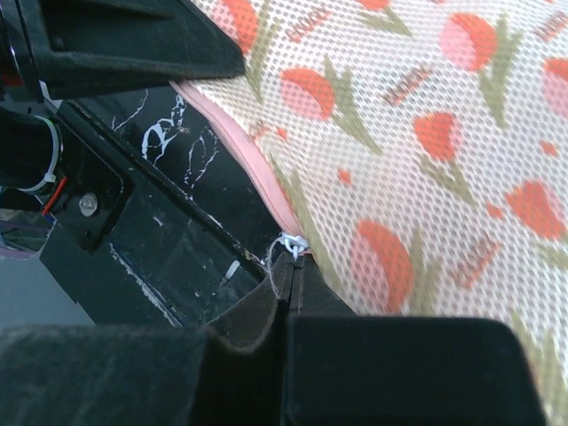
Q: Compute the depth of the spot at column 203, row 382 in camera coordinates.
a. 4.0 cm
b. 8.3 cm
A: a.
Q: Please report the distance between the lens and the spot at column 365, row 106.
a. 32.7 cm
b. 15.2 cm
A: b.
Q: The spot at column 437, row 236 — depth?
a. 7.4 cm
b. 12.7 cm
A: b.
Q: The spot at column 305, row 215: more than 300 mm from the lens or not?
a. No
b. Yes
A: a.
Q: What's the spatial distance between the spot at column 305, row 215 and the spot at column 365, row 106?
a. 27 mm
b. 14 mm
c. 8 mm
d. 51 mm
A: d.
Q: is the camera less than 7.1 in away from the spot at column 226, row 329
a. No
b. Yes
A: b.
